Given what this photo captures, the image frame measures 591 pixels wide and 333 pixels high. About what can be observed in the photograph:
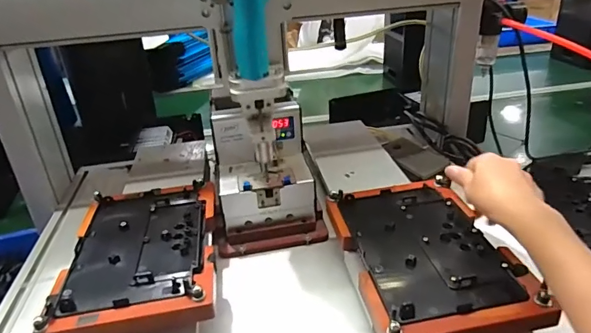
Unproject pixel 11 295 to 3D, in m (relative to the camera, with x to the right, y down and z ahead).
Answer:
(-0.340, 0.153, 0.513)

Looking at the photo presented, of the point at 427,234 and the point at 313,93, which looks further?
the point at 313,93

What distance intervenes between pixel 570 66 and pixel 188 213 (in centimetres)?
166.8

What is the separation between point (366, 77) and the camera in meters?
1.689

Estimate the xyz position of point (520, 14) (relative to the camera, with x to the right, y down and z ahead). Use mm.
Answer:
(349, -235, 633)

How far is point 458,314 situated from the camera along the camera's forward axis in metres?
0.372

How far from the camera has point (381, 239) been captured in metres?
0.460

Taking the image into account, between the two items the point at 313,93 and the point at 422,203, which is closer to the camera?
the point at 422,203

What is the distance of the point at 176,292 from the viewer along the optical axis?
1.364 ft

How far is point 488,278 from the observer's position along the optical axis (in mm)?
403

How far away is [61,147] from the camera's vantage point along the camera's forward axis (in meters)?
0.707

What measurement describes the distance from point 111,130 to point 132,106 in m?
0.100

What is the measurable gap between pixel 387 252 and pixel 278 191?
6.46 inches

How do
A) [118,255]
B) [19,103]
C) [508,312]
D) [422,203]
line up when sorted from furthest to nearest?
[19,103] > [422,203] > [118,255] > [508,312]

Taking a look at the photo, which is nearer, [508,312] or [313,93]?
[508,312]

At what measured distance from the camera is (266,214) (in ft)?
1.812

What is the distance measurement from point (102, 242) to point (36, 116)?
27.5cm

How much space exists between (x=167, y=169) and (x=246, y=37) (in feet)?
1.170

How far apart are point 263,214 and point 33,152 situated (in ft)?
1.215

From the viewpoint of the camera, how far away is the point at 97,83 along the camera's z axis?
3.938 feet

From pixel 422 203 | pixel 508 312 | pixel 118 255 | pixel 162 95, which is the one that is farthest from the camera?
pixel 162 95

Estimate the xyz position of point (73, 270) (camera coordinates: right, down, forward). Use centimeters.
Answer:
(-23.0, 10.7, 44.2)

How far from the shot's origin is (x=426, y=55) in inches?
29.02
